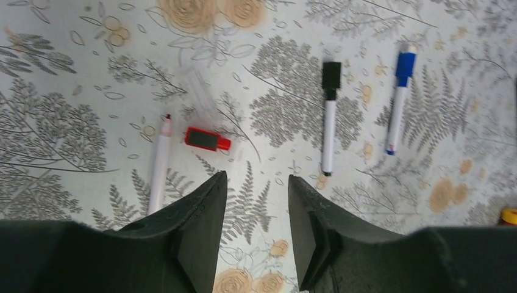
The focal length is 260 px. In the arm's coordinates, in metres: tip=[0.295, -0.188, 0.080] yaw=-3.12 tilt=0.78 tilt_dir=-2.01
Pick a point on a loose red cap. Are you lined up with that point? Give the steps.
Loose red cap: pixel (208, 139)
Where the gripper would land, going straight down: (222, 157)
Gap right in the picture ≈ -0.014 m
Gap up in the picture ≈ 0.017 m
Picture right, in the arm's axes = (cos(yaw), sin(yaw)) = (cos(-3.12), sin(-3.12)) = (-1.000, -0.022)
Picture up, in the arm's axes = (-sin(yaw), cos(yaw)) = (0.022, -1.000)
Move = gap right × picture right + gap up × picture up = -0.014 × (-1.000, -0.022) + 0.017 × (0.022, -1.000) = (0.014, -0.017) m
Target = tip + move = (0.295, -0.188) + (0.014, -0.017) = (0.309, -0.205) m
Length of the move = √(0.014² + (-0.017)²) = 0.022 m
Lined up (within 0.02 m)? 0.022 ≥ 0.02, so no
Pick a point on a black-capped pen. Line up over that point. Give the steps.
Black-capped pen: pixel (330, 116)
Where the gripper would land, going straight down: (222, 157)
Gap right in the picture ≈ 0.098 m
Gap up in the picture ≈ 0.031 m
Picture right, in the arm's axes = (cos(yaw), sin(yaw)) = (cos(-3.12), sin(-3.12)) = (-1.000, -0.022)
Picture up, in the arm's axes = (-sin(yaw), cos(yaw)) = (0.022, -1.000)
Move = gap right × picture right + gap up × picture up = 0.098 × (-1.000, -0.022) + 0.031 × (0.022, -1.000) = (-0.097, -0.033) m
Target = tip + move = (0.295, -0.188) + (-0.097, -0.033) = (0.198, -0.221) m
Length of the move = √((-0.097)² + (-0.033)²) = 0.102 m
Already lined up (within 0.02 m)? 0.102 ≥ 0.02, so no
